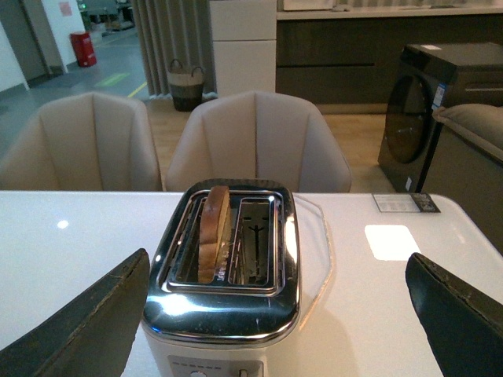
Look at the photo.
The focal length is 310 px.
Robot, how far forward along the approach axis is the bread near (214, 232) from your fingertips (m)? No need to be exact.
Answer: Looks like 0.18 m.
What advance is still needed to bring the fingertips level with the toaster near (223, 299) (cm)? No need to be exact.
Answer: Still 12 cm.
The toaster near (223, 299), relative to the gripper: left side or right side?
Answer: The answer is left.
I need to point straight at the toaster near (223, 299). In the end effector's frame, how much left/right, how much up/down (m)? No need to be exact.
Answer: Shift 0.03 m to the left and 0.16 m down.
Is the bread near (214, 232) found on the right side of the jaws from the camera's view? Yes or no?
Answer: no
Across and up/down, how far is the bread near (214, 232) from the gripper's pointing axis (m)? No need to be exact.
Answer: The alignment correction needed for the bread near (214, 232) in the gripper frame is 0.05 m to the left and 0.13 m down.
